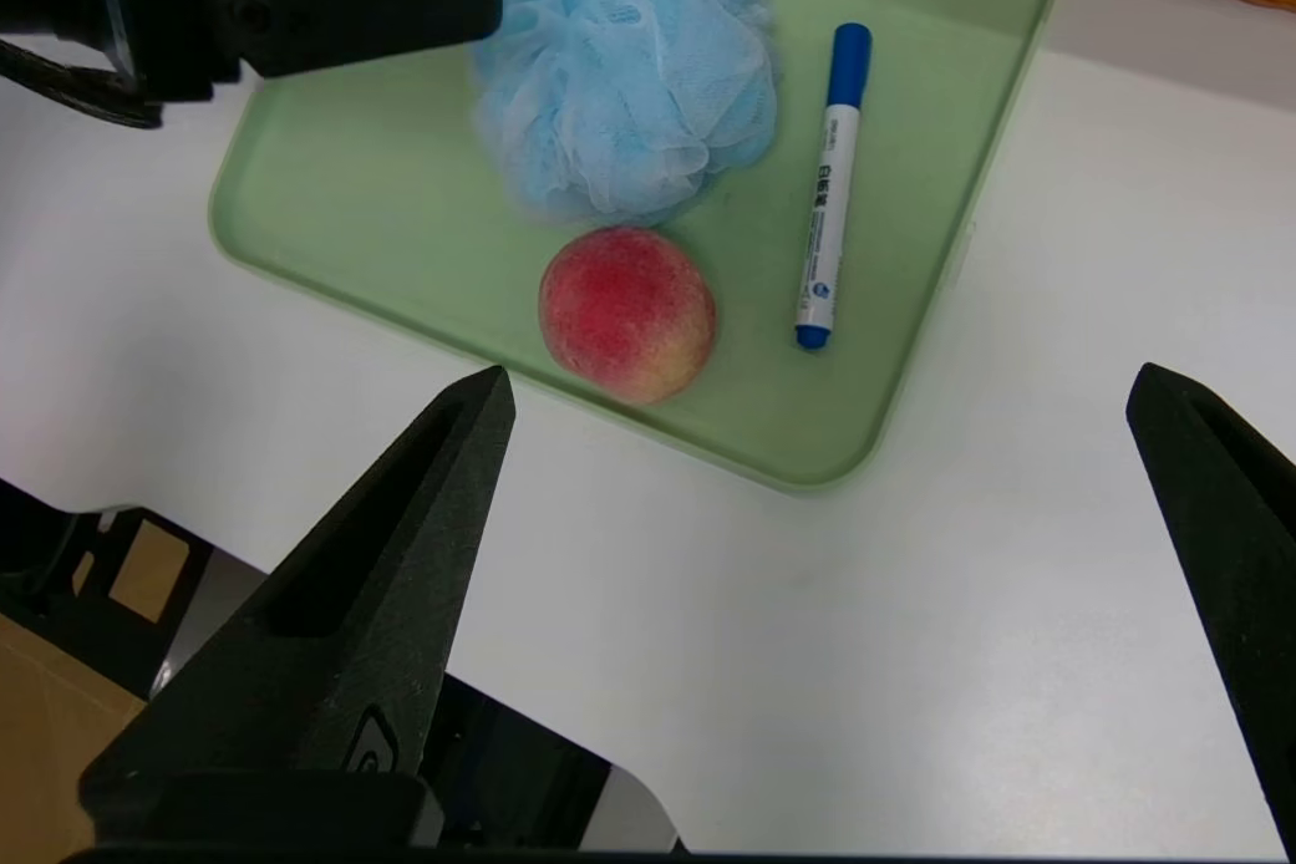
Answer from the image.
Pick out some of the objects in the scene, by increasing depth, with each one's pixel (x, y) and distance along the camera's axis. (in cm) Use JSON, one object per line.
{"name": "red peach", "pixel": [623, 310], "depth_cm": 31.1}
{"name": "blue whiteboard marker", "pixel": [853, 42], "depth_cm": 35.7}

